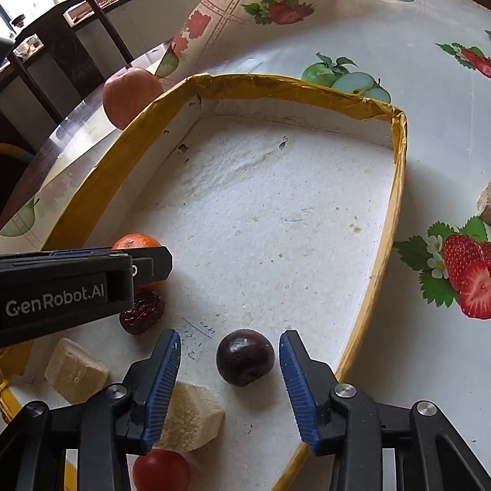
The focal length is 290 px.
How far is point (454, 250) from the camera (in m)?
0.140
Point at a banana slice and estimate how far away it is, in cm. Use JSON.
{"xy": [192, 422], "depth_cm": 10.7}
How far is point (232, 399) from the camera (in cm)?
13.8
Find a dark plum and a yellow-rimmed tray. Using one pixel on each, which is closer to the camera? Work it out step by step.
Dark plum: pixel (244, 357), depth ~ 12.6 cm
Yellow-rimmed tray: pixel (270, 185), depth ~ 19.4 cm
Depths: 12.6 < 19.4
Answer: dark plum
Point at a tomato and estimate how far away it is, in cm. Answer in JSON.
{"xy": [159, 473], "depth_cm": 10.4}
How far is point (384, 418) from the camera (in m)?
0.068
